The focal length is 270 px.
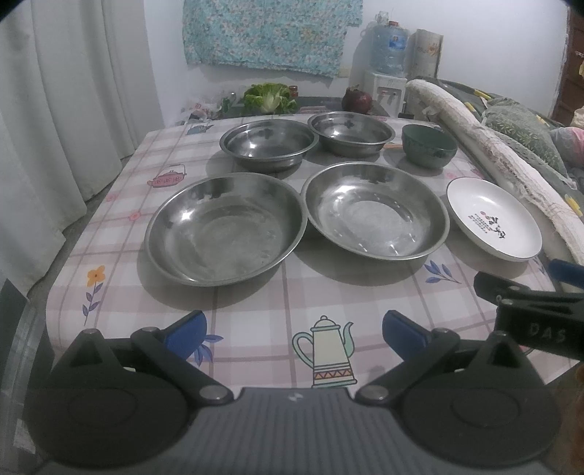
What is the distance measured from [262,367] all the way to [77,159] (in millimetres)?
1477

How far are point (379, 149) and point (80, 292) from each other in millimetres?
526

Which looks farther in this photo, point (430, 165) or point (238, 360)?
point (430, 165)

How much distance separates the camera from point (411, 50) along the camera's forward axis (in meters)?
1.544

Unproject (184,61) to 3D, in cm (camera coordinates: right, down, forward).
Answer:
(-87.4, -148.1, 166.0)

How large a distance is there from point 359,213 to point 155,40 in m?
1.795

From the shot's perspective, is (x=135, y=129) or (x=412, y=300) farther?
(x=135, y=129)

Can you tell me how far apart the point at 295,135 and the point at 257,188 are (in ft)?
0.553

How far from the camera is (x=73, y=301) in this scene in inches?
10.02

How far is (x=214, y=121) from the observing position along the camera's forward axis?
0.612 metres

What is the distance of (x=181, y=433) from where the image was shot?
0.043 meters

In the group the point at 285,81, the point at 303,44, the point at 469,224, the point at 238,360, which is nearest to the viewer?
the point at 238,360

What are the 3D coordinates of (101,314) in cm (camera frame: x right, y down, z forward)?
(-22.1, 7.6, 24.8)

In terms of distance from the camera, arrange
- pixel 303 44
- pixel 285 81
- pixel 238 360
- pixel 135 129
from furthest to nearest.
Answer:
pixel 285 81, pixel 303 44, pixel 135 129, pixel 238 360

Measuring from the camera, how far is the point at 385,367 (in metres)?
0.223

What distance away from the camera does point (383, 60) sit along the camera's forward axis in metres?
1.555

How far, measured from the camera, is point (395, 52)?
148.1 cm

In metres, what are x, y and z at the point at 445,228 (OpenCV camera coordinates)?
(0.187, -0.025, 0.300)

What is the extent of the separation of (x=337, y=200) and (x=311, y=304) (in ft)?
0.559

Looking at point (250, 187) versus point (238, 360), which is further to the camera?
point (250, 187)

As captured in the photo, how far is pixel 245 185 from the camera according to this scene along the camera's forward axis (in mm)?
365

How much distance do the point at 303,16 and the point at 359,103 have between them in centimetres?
150.3

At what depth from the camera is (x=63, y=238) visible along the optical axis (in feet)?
3.173
